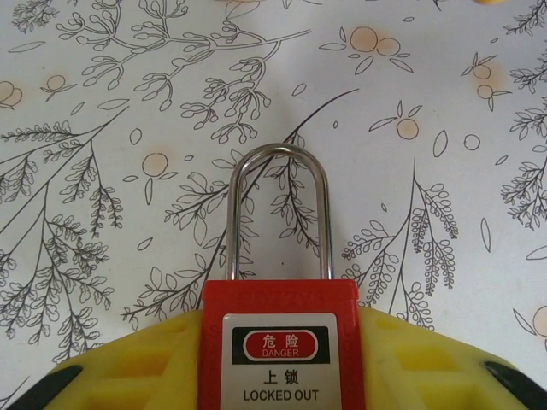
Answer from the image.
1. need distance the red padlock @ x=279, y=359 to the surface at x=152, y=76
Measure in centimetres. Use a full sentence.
A straight line from the red padlock @ x=279, y=359 to the surface at x=152, y=76 would be 11.0 cm long.
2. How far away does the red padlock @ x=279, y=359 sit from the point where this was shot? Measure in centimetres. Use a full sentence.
In this image, the depth of the red padlock @ x=279, y=359 is roughly 7.6 cm.
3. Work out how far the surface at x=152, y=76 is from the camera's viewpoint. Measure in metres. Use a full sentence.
Seen from the camera, the surface at x=152, y=76 lies at a depth of 0.126 m.
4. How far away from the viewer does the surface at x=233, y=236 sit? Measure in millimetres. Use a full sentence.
Seen from the camera, the surface at x=233, y=236 lies at a depth of 104 mm.
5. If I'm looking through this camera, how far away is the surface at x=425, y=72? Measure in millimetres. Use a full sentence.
Seen from the camera, the surface at x=425, y=72 lies at a depth of 126 mm.
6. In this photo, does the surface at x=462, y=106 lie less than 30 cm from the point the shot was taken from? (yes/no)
yes
